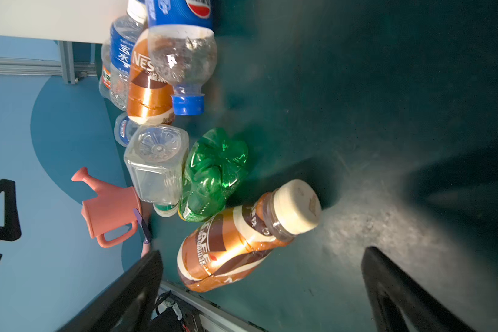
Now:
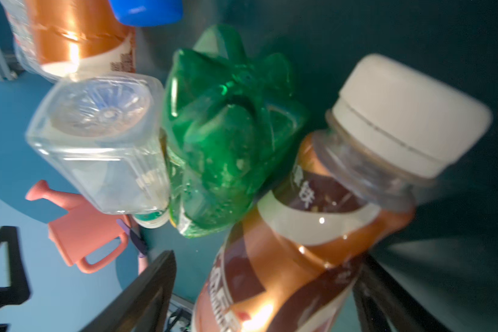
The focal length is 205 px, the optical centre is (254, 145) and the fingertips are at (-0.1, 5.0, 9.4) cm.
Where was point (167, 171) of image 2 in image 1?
[182, 181]
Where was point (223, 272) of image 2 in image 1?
[208, 236]
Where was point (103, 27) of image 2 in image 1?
[164, 102]
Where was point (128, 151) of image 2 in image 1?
[166, 170]
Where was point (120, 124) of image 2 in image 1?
[164, 155]
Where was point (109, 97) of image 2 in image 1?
[160, 138]
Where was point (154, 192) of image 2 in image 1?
[172, 192]
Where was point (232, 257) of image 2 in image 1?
[213, 230]
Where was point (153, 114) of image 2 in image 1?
[181, 152]
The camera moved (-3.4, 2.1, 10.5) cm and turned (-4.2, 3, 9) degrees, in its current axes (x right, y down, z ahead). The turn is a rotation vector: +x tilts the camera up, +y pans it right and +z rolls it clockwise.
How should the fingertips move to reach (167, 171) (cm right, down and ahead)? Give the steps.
In image 1: (182, 181)
Lens distortion: small
Without the rotation = (182, 181) rotated by (4.2, -3, -9) degrees = (176, 178)
Parallax in x = 176 − 167 = 9 px, too small to triangulate
Depth by eye ≈ 13.3 cm
Right of the camera = (x − centre x) × depth / focal length = (167 − 254) × 13.3 / 205 = -5.6 cm
Down from the camera = (y − centre y) × depth / focal length = (171 − 145) × 13.3 / 205 = 1.7 cm
Offset = (right, down, depth) − fingertips = (-5.6, 1.7, 13.3) − (-0.1, 5.0, 9.4) = (-5.5, -3.3, 3.9) cm
Would the fingertips close on that exact spot? no
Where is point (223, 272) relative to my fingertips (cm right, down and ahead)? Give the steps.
In image 1: (208, 236)
Lens distortion: small, but non-square pixels can throw off triangulation
Depth by eye ≈ 7.6 cm
Right of the camera ≈ -1.2 cm
Down from the camera ≈ 4.4 cm
Offset = (right, down, depth) − fingertips = (-1.2, 4.4, 7.6) − (-0.1, 5.0, 9.4) = (-1.1, -0.6, -1.8) cm
Would the fingertips close on that exact spot? maybe
